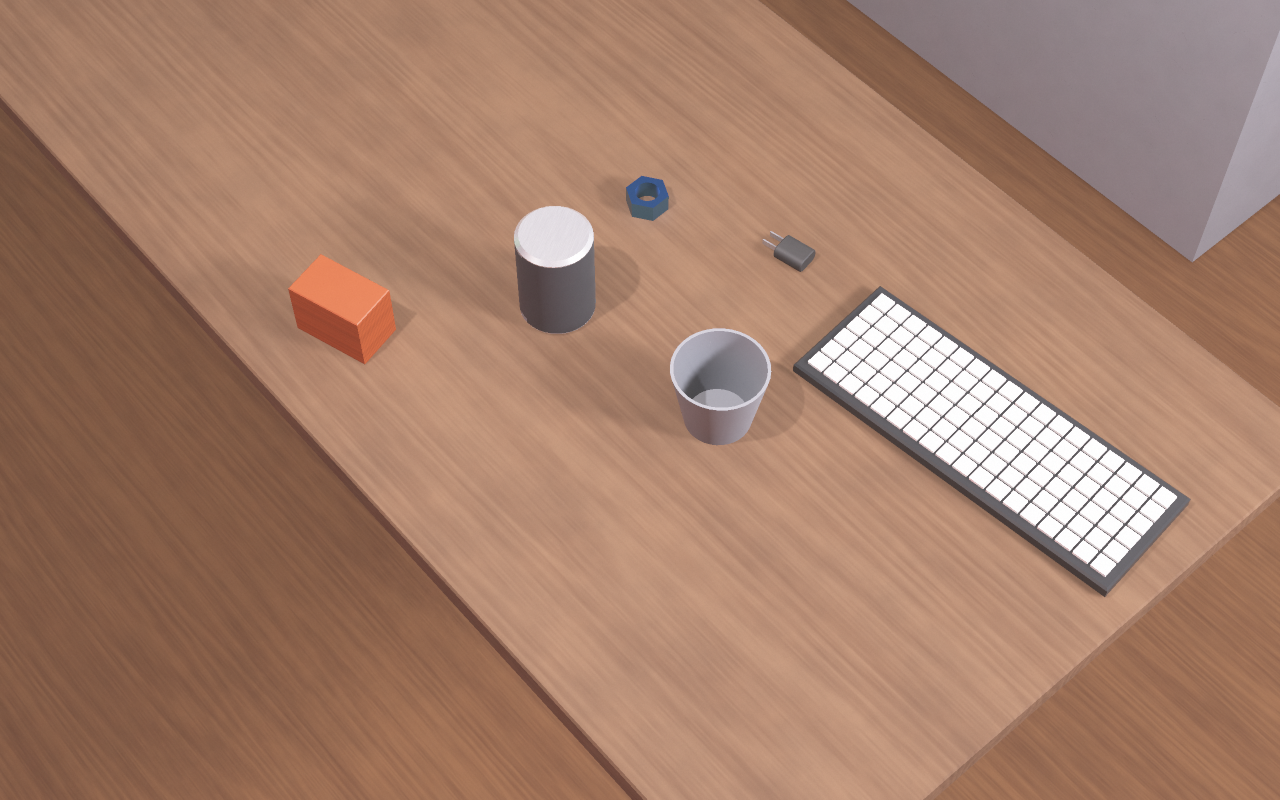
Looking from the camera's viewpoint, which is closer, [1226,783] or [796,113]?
[796,113]

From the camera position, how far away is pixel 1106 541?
168.0cm

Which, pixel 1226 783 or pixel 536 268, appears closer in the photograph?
pixel 536 268

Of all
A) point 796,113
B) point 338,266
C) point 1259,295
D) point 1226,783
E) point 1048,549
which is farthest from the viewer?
point 1259,295

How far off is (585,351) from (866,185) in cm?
35.3

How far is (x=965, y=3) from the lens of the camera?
3.000 meters

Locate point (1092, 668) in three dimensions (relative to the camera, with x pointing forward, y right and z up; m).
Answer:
(2.526, 0.601, -0.356)

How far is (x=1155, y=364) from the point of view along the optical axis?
1.812 metres

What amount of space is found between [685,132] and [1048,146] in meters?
1.220

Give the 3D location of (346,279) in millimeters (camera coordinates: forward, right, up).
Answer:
(1790, -276, 113)

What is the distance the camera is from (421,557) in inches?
66.65

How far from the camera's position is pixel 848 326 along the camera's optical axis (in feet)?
5.959

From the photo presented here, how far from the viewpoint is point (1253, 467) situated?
1.745 meters

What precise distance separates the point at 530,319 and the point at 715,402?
7.77 inches

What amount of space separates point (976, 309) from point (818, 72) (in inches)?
13.67

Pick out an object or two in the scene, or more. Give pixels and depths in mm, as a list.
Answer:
- keyboard (993, 439): 1742 mm
- nut (647, 189): 1924 mm

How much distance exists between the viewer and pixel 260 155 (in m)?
1.964

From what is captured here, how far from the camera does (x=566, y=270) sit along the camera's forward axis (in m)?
1.751
